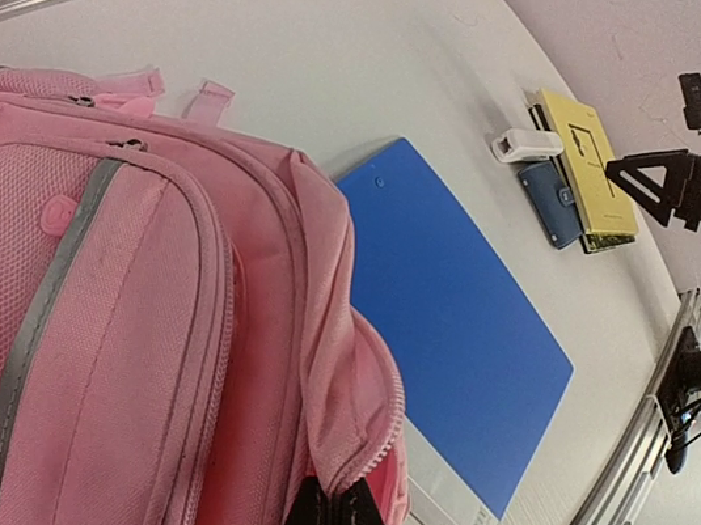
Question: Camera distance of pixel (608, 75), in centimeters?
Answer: 62.8 cm.

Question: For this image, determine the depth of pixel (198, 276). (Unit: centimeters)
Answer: 14.0 cm.

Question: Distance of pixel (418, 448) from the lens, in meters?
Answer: 0.320 m.

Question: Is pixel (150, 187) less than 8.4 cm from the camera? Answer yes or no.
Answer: No.

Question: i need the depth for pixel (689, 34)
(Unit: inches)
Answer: 19.3 in.

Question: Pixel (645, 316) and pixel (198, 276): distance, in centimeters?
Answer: 65.7 cm.

